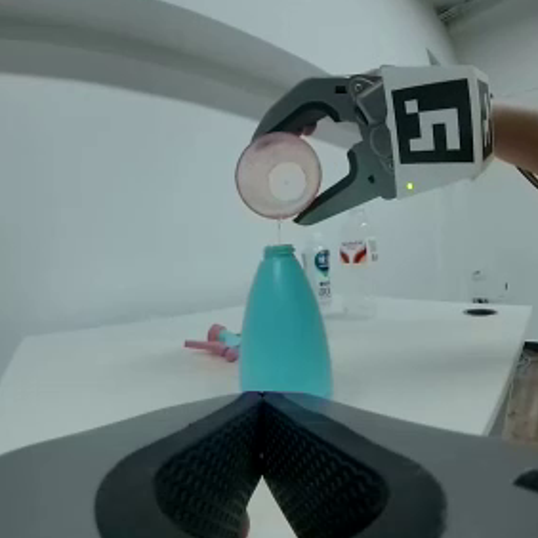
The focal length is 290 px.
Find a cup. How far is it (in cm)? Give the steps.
Location: (275, 174)
Opposite edges: (235, 175), (321, 175)
Size in the image = 321 - 235 = 86 px
True size ≈ 8.0 cm
Distance from the camera = focal length × true size / size in the image = 290 × 8.0 / 86 = 27.0 cm
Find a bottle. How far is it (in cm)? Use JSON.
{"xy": [283, 325], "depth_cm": 21.9}
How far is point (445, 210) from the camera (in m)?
1.681
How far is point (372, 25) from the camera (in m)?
1.065
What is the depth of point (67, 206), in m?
0.552
